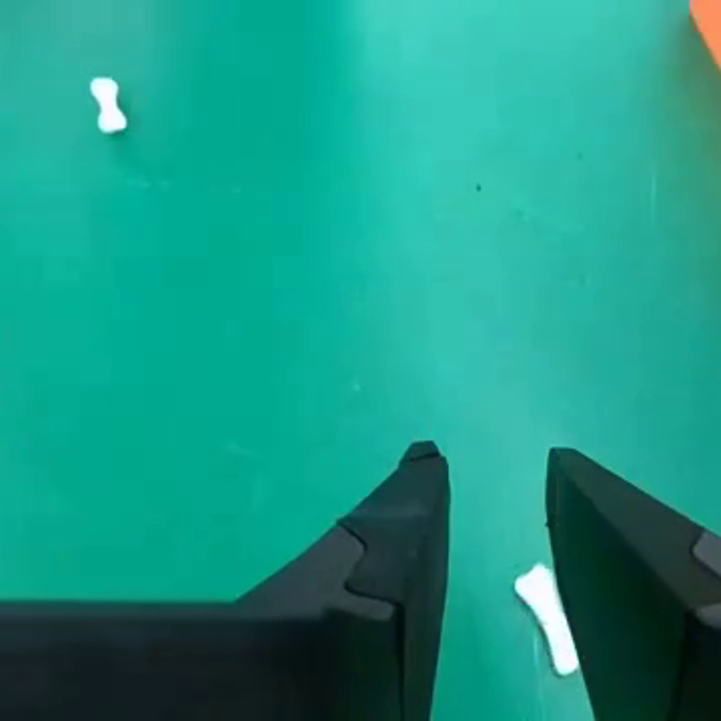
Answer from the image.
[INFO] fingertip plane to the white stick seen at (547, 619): 3.8 centimetres
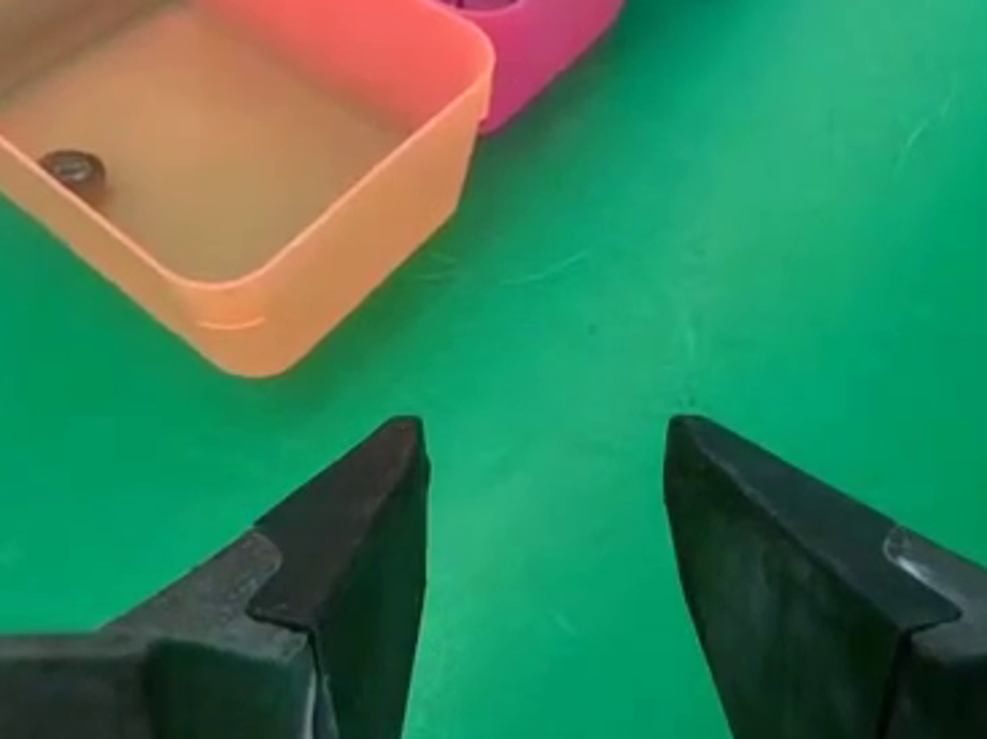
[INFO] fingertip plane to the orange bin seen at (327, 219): 14.0 centimetres
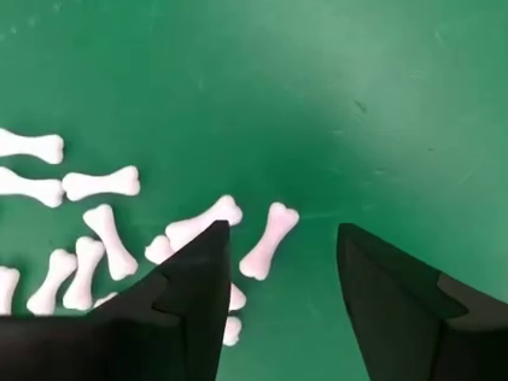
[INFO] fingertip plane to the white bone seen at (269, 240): 1.1 centimetres
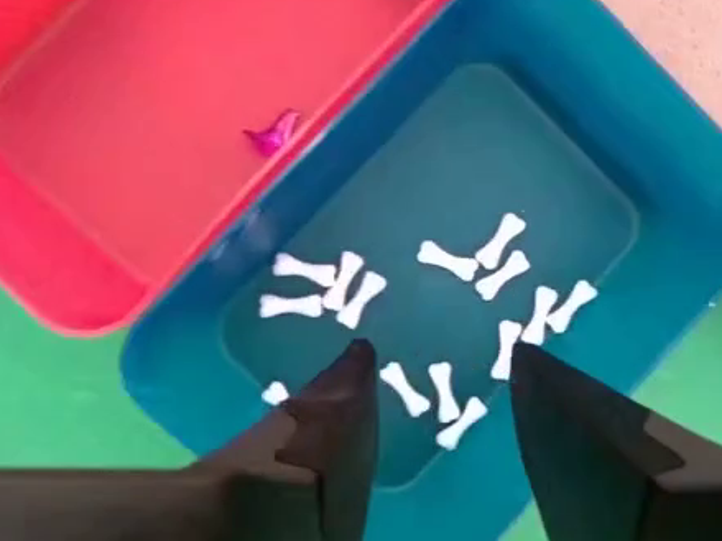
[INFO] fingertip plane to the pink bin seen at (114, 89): 13.2 centimetres
